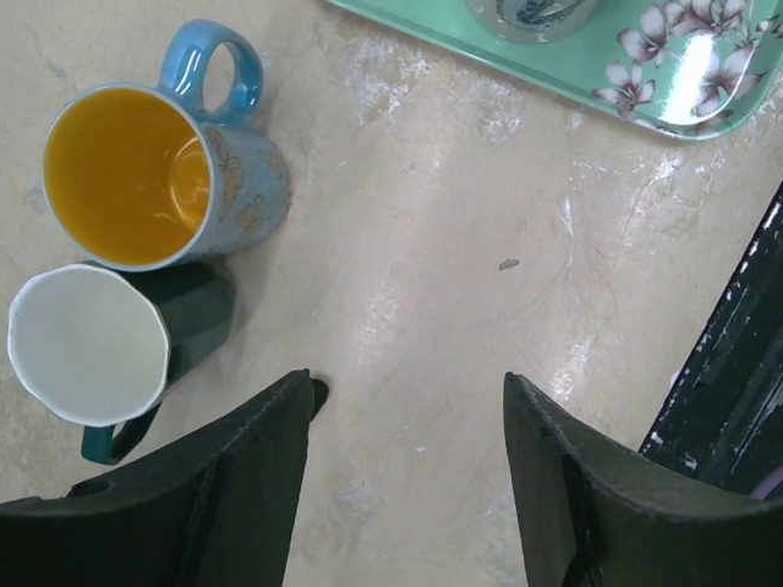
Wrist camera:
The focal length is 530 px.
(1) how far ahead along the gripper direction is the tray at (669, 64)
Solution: 9.6 inches.
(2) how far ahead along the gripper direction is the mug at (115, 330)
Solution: 3.3 inches.
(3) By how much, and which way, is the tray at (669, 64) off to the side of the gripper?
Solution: Right 6.1 inches.
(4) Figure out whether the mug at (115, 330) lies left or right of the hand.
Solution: Left.
